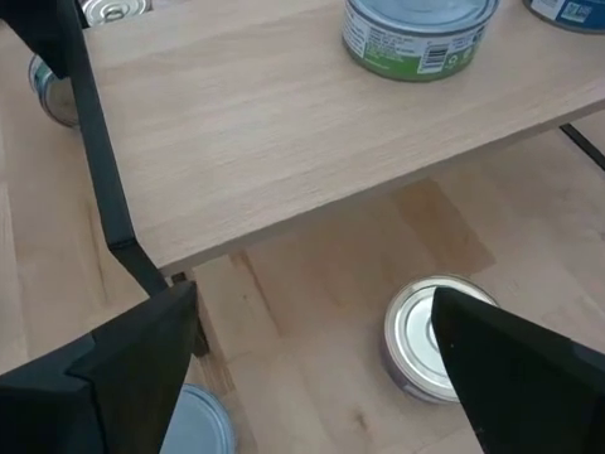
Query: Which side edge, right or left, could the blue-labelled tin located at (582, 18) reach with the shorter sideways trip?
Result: Right
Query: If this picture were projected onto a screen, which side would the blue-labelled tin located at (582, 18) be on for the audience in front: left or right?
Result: Right
